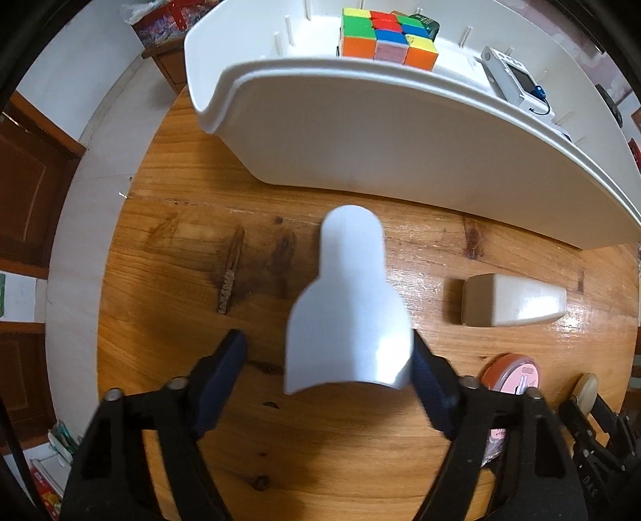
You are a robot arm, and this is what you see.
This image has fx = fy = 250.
How much distance separates the camera from the white organizer bin at pixel [400, 132] in centimeters? Answer in a sentence. That's 6.8 centimeters.
